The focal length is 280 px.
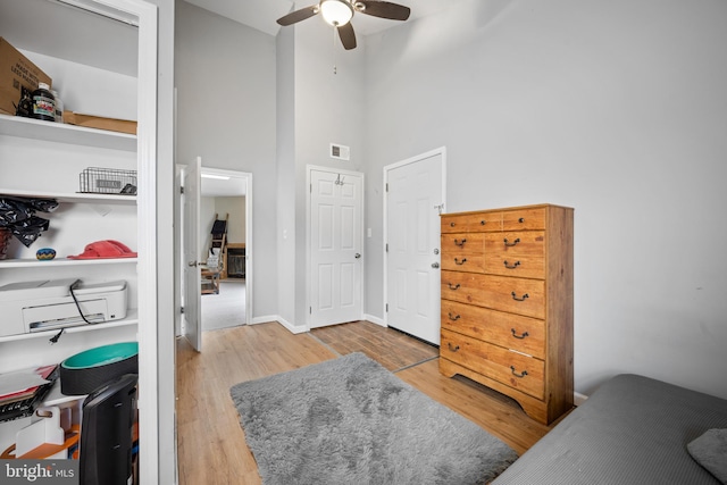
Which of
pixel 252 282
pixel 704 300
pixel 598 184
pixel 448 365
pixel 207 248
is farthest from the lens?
pixel 207 248

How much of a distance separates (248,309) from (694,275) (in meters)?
4.24

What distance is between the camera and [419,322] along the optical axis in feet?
11.0

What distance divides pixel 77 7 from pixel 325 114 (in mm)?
2797

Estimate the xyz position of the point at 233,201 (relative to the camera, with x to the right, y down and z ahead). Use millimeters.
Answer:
(-4059, -1276, 8852)

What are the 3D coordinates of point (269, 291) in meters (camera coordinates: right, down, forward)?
(-1.36, 0.71, 4.12)

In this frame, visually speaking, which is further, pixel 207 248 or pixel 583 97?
pixel 207 248

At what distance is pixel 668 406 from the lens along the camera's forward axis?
121 centimetres

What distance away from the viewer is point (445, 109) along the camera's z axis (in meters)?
3.03

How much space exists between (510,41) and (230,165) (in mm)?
3442

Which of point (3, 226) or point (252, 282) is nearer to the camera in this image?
point (3, 226)

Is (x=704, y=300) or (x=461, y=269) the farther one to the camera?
(x=461, y=269)

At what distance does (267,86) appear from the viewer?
4.13m

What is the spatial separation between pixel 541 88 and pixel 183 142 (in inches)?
153

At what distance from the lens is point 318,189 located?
3812mm

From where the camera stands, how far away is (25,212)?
1.38 metres

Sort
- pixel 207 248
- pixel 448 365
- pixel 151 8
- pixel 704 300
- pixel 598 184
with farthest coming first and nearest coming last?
pixel 207 248
pixel 448 365
pixel 598 184
pixel 704 300
pixel 151 8

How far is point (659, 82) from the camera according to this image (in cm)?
170

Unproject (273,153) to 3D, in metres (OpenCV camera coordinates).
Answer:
(-1.32, -1.30, 4.16)

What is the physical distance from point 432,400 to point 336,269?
2207 mm

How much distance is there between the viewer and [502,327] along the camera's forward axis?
2043 mm

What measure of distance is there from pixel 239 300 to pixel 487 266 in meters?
4.98

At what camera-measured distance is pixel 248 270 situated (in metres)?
3.95
